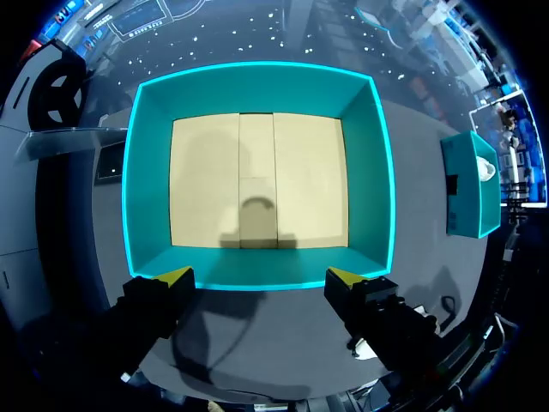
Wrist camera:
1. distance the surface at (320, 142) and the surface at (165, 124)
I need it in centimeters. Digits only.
30.8
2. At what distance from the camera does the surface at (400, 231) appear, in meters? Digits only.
0.347
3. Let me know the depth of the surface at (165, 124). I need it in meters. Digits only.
0.287
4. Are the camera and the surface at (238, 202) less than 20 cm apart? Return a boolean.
False
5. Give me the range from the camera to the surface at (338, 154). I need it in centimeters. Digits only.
33.2
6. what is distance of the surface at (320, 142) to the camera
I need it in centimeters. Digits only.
33.1
